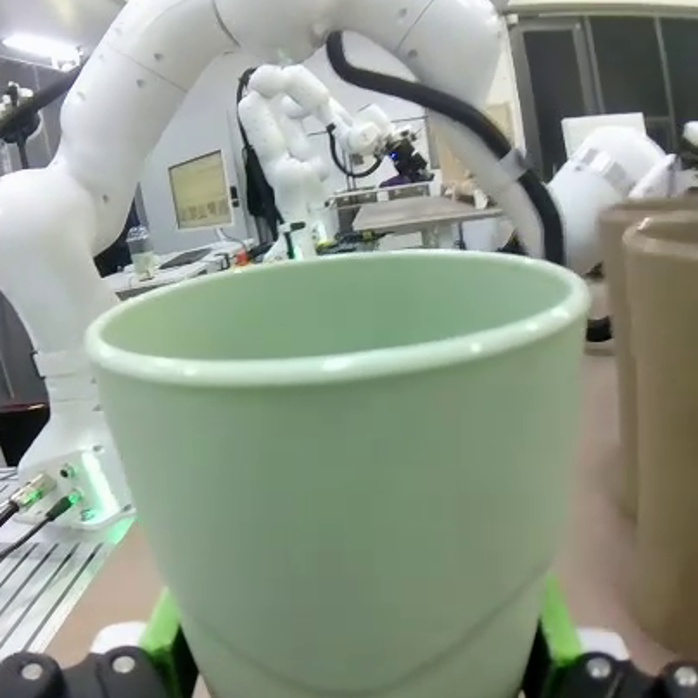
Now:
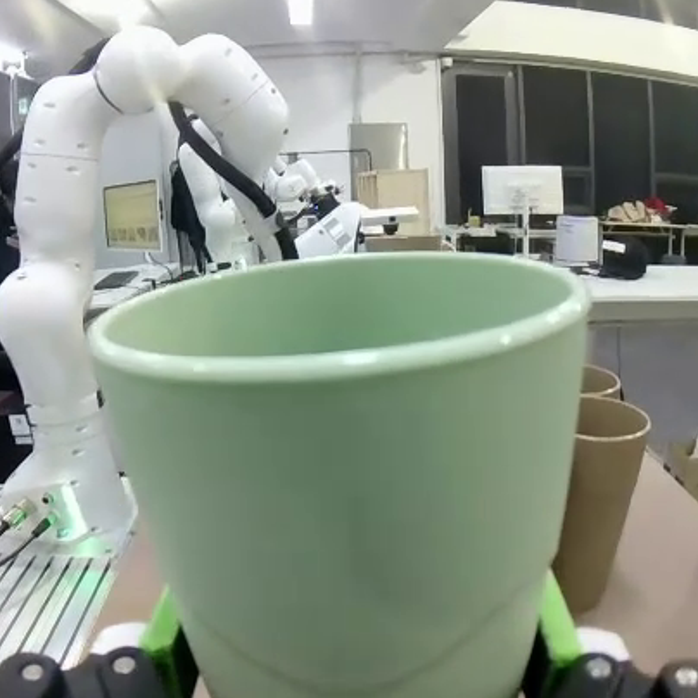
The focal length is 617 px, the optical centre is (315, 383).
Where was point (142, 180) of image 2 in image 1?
[209, 152]
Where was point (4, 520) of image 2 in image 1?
[13, 501]
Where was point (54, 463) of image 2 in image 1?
[72, 425]
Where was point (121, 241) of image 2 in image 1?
[192, 219]
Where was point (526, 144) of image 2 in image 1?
[602, 95]
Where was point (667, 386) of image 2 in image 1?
out of view
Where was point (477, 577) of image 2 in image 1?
on the gripper
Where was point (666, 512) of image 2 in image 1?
out of view
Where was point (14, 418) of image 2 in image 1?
hidden
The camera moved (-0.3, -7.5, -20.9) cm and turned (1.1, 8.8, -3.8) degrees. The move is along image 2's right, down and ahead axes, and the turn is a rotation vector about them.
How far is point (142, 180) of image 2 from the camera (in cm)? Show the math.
In image 1: (209, 152)
Lens distortion: too large to triangulate
Estimated depth ~ 317.0 cm
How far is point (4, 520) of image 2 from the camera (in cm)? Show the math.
In image 1: (13, 501)
Lens distortion: too large to triangulate
Estimated depth ~ 77.0 cm
